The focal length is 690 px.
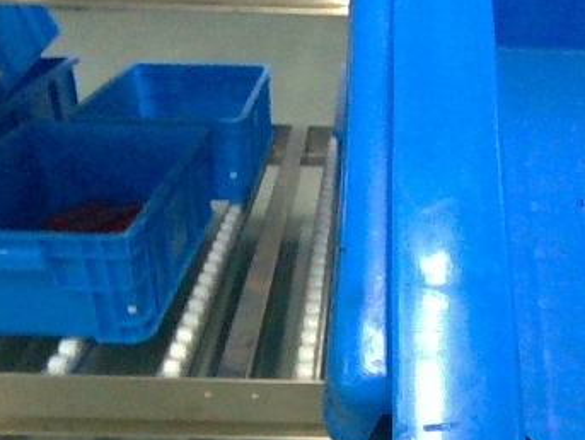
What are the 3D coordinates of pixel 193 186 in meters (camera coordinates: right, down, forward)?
(-0.156, -0.052, 1.148)

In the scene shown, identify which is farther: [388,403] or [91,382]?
[91,382]

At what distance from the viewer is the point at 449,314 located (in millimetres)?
82

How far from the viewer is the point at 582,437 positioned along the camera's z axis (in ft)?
0.701

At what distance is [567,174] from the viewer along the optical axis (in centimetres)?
26.0

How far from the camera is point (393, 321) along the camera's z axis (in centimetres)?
8.4

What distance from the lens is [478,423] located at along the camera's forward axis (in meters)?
0.075

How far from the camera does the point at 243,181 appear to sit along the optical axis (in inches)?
52.07

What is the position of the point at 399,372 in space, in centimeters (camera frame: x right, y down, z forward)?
(1.3, 1.8, 8.0)

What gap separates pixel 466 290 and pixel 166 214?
93.7 cm

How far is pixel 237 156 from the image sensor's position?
4.270 ft

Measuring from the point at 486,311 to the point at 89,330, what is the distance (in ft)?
3.015

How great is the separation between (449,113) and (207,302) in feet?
3.234

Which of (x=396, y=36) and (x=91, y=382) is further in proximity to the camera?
(x=91, y=382)

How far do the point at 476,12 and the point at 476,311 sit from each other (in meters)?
0.049

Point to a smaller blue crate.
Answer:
(52,225)

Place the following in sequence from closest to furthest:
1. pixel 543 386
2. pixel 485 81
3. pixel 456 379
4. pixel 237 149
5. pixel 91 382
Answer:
pixel 456 379 → pixel 485 81 → pixel 543 386 → pixel 91 382 → pixel 237 149

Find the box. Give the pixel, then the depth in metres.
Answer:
(452, 198), 0.089 metres

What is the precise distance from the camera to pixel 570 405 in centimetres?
21.9
